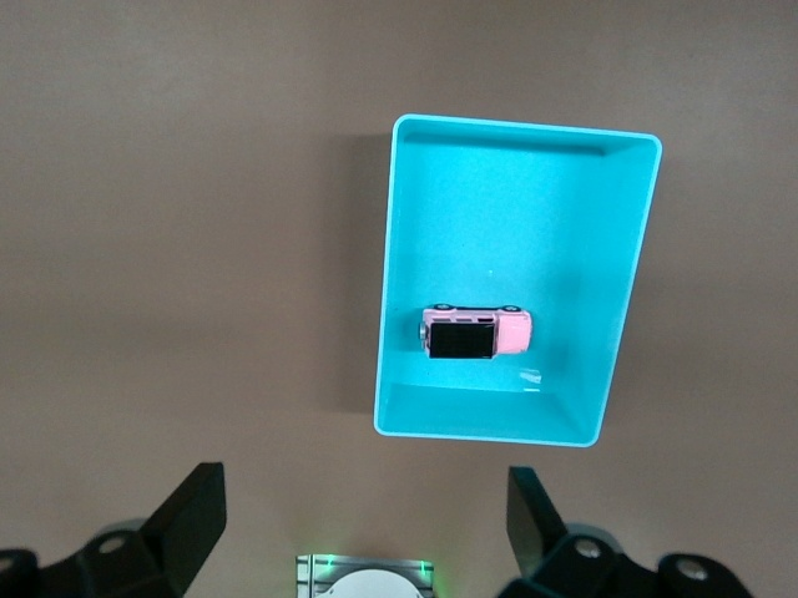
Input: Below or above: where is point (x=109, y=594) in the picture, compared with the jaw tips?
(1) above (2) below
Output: (2) below
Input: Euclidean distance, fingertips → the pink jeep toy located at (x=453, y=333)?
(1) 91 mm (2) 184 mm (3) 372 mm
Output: (3) 372 mm
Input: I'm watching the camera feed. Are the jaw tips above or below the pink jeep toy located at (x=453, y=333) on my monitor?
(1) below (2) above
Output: (1) below
